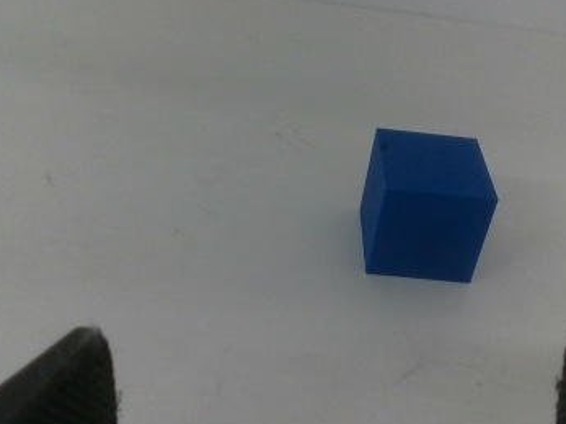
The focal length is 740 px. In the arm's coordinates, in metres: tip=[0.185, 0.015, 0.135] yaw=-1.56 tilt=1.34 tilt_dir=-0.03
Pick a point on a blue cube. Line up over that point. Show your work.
Blue cube: pixel (428, 206)
Going straight down, the gripper lands: below the picture
Gap right in the picture ≈ 0.063 m
Gap up in the picture ≈ 0.186 m
Picture right, in the arm's axes = (cos(yaw), sin(yaw)) = (cos(-1.56), sin(-1.56)) = (0.011, -1.000)
Picture up, in the arm's axes = (-sin(yaw), cos(yaw)) = (1.000, 0.011)
Move = gap right × picture right + gap up × picture up = 0.063 × (0.011, -1.000) + 0.186 × (1.000, 0.011) = (0.187, -0.061) m
New position = tip + move = (0.185, 0.015) + (0.187, -0.061) = (0.372, -0.046) m
Distance to move = √(0.187² + (-0.061)²) = 0.197 m
Lined up before moving (within 0.02 m)? 0.197 ≥ 0.02, so no
